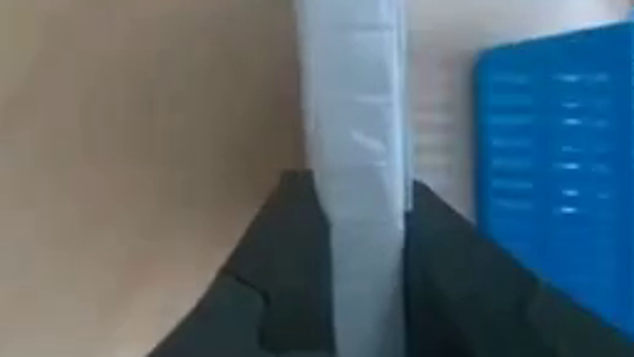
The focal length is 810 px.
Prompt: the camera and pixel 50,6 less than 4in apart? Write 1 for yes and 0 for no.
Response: 0

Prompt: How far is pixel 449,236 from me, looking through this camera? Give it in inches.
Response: 3.4in

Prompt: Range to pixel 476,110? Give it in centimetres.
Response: 28.1cm

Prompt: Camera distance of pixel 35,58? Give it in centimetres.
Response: 13.2cm

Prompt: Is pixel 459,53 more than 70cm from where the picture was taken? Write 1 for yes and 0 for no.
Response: 0

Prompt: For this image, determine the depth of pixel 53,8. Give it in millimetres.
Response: 134mm

